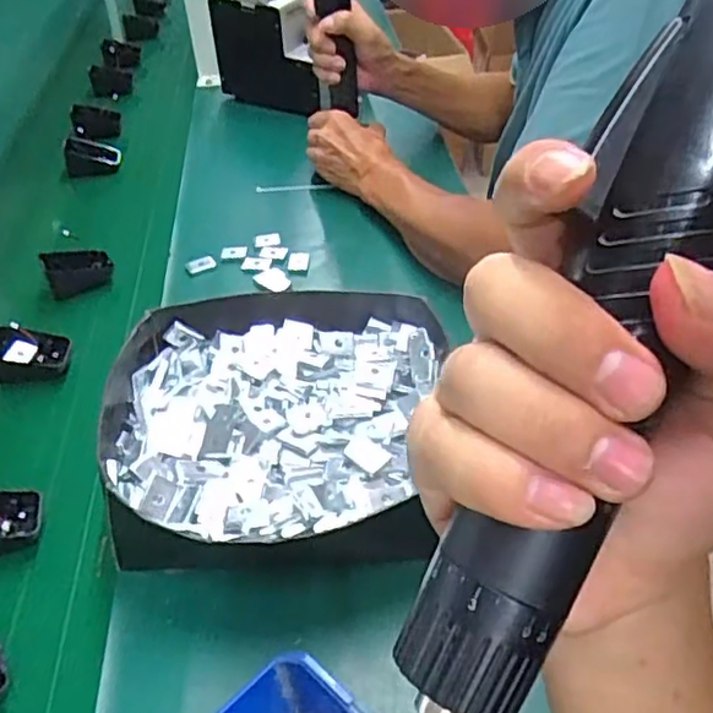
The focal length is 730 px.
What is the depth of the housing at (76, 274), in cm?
75.3
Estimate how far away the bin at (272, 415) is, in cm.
53.0
